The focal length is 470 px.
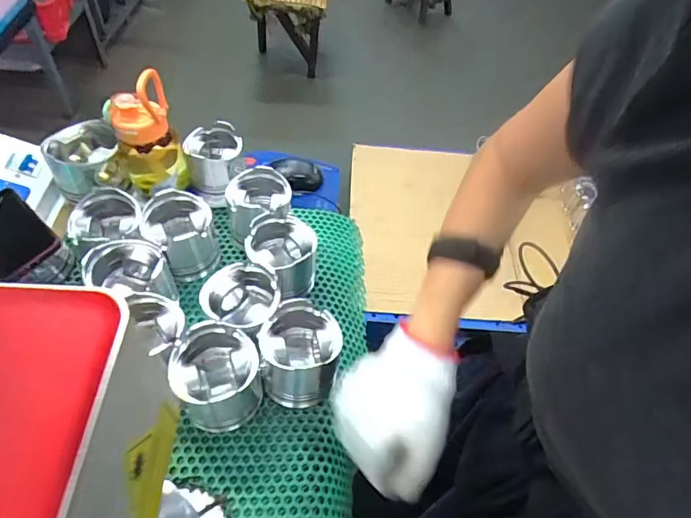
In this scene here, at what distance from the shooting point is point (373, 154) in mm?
1801

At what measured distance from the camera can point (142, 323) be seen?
1.914 ft

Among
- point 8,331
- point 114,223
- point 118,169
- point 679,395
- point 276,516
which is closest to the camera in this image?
point 8,331

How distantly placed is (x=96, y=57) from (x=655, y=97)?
2.547 meters

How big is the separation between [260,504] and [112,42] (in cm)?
250.4

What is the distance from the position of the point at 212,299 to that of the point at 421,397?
0.998 ft

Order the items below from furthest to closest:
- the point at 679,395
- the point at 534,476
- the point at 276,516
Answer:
the point at 276,516, the point at 534,476, the point at 679,395

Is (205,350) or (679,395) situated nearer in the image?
(679,395)

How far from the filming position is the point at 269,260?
0.619 metres

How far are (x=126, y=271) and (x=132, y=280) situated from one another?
14 mm

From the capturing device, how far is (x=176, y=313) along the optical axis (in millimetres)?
537

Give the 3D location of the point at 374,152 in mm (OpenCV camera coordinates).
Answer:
(111, -411, 1812)

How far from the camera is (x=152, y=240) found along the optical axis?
2.032 feet

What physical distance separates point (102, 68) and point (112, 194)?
202.1 centimetres

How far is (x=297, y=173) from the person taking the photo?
82.6cm

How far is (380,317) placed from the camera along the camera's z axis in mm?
1401

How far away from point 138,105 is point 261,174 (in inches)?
7.67

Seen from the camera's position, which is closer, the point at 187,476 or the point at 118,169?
the point at 187,476

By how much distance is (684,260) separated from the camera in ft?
0.640

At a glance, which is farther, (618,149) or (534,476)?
(534,476)

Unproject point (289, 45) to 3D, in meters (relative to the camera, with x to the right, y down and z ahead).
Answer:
(-0.296, -1.130, 2.496)

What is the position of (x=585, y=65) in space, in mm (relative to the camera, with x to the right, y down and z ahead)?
(134, -108, 262)

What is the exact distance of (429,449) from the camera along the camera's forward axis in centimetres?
39.2
